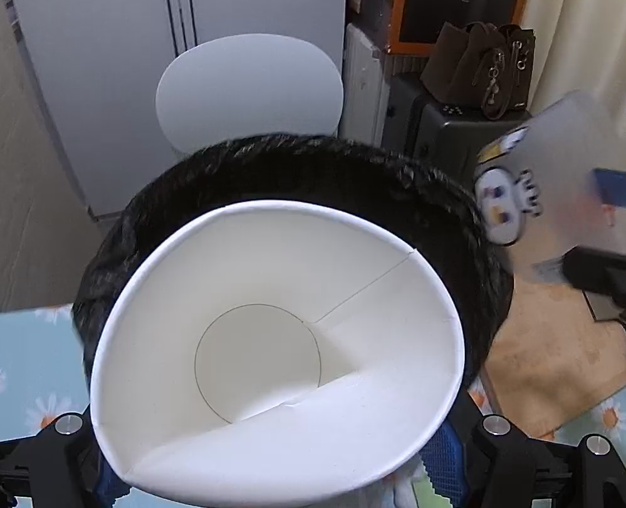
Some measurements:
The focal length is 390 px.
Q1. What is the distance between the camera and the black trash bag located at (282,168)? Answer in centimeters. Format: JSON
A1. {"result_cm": 31}

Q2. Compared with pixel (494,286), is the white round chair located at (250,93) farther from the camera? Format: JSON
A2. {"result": true}

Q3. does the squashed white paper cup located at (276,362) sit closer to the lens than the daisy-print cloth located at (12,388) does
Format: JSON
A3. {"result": true}

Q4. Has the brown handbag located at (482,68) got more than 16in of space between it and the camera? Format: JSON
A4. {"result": true}

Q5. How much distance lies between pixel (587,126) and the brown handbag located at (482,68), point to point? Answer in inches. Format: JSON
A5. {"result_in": 33}

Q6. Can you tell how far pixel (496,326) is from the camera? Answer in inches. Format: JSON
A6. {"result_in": 8}

